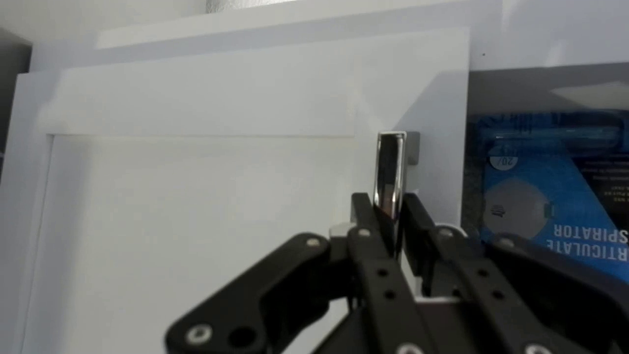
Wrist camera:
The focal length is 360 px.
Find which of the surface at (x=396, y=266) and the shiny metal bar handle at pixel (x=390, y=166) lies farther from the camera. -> The farther one is the shiny metal bar handle at pixel (x=390, y=166).
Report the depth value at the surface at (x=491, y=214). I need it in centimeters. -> Roughly 32.0 centimeters.
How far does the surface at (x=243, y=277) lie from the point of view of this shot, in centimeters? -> That's 10.2 centimeters.
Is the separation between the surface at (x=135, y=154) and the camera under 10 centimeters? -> no
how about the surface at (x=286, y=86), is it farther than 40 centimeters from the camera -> no
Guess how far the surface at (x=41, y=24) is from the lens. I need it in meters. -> It's about 0.358 meters away.
